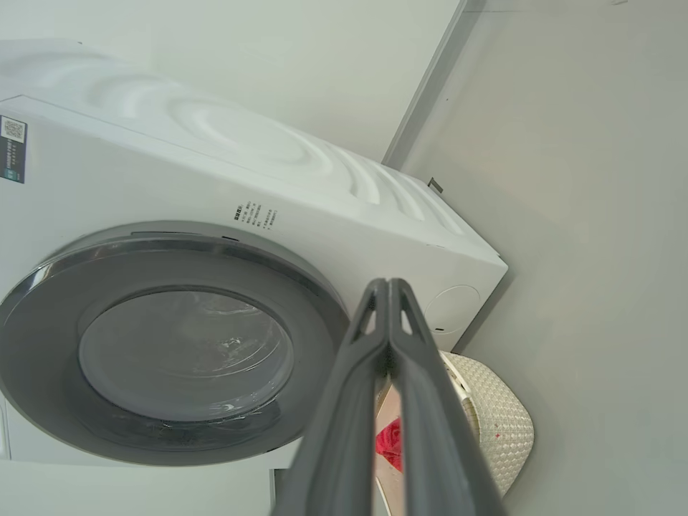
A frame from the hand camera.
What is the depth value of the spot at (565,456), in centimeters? I'd estimate 43.7 cm.
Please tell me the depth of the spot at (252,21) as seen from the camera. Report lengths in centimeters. Somewhere near 76.9 cm.
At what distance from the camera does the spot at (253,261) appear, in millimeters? 381 mm.
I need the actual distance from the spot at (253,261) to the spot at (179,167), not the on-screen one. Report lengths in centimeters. About 11.6 cm, straight-line.
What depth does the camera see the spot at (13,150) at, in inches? The depth is 12.8 in.
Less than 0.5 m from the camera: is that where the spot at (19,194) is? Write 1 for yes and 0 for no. 1
